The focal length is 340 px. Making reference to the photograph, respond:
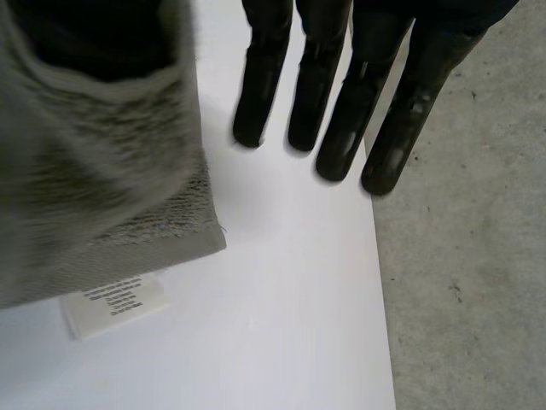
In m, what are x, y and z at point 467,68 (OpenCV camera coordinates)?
(0.291, -0.197, 0.492)

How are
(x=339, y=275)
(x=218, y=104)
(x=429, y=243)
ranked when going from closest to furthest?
(x=218, y=104) → (x=339, y=275) → (x=429, y=243)

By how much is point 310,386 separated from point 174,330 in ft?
0.577

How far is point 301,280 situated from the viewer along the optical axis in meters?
0.313

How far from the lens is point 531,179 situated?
1.460ft

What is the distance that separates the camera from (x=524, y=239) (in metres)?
0.447

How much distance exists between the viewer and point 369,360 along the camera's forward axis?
44.9 centimetres

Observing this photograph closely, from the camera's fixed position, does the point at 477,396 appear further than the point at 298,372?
Yes

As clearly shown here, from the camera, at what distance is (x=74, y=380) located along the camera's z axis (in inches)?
5.47

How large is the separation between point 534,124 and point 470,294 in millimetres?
248

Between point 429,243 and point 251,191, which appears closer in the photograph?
point 251,191

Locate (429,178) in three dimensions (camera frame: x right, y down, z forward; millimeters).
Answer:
(245, -36, 515)

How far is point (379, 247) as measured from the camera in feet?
1.817

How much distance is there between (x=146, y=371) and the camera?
0.167 m

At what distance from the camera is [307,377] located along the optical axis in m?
0.299

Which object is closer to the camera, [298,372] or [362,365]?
[298,372]

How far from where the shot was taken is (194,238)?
0.200 meters

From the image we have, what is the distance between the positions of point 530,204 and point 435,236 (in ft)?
0.411

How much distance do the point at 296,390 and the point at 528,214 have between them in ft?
1.281

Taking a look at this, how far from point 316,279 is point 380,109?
34.5cm

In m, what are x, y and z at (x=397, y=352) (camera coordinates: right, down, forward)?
(0.204, 0.239, 0.531)

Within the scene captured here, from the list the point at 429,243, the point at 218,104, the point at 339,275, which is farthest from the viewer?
the point at 429,243

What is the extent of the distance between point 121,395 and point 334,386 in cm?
25.5
